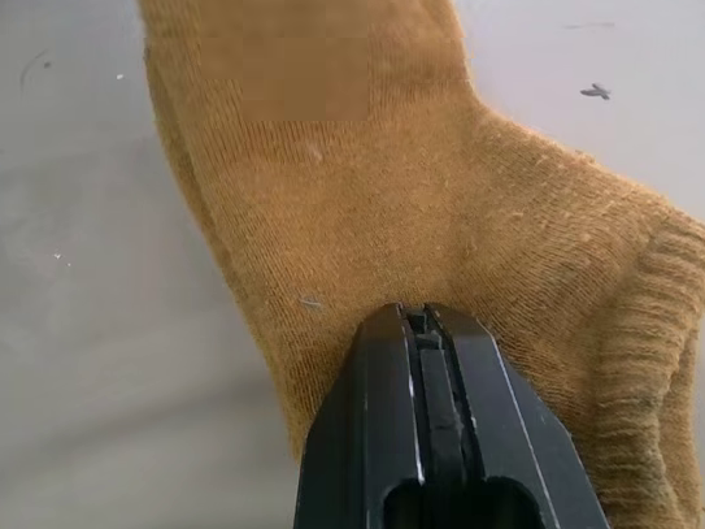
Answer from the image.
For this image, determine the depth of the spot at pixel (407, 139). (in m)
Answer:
Roughly 0.116 m.
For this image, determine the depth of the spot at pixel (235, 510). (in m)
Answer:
Roughly 0.099 m.
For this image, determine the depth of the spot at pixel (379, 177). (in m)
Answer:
Roughly 0.111 m.
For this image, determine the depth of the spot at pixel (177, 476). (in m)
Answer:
Roughly 0.103 m.
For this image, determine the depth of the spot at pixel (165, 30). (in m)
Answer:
Roughly 0.101 m.
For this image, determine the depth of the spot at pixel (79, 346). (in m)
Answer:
Roughly 0.116 m.
